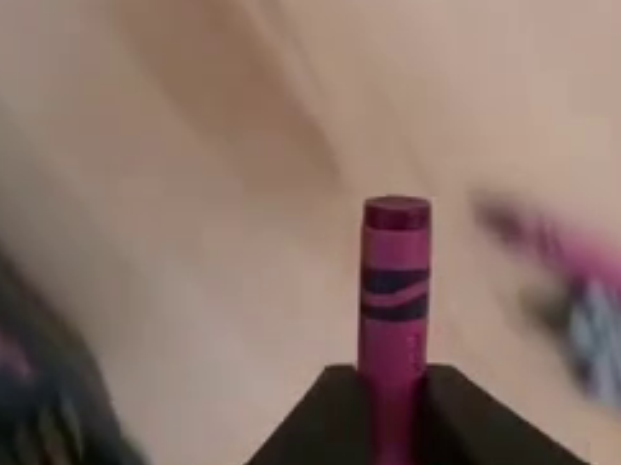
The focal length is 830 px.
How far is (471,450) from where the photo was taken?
80 mm

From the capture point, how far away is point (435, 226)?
202 mm

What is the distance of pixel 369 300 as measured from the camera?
0.099 metres

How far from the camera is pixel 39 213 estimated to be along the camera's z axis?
19.2 cm

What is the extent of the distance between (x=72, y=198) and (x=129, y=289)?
2.5cm

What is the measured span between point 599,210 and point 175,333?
10.8 centimetres

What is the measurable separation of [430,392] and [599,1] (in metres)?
0.129

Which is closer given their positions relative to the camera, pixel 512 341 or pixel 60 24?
pixel 60 24

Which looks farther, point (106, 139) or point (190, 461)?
point (190, 461)

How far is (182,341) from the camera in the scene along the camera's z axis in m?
0.203

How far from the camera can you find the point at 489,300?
208 millimetres

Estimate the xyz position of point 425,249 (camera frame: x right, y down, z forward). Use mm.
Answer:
(14, 2, 100)

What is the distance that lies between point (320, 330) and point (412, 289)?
109mm

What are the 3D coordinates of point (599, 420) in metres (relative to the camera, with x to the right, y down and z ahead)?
(0.077, 0.050, 0.220)

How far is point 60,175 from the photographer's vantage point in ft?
0.623

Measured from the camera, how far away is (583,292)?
0.209 metres

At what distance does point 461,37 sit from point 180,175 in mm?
72

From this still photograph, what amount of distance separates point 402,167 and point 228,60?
4.7 cm

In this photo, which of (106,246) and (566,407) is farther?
(566,407)

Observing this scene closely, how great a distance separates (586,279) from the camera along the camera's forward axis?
20.7cm

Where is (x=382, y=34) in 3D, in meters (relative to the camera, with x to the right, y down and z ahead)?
(0.016, -0.045, 0.189)
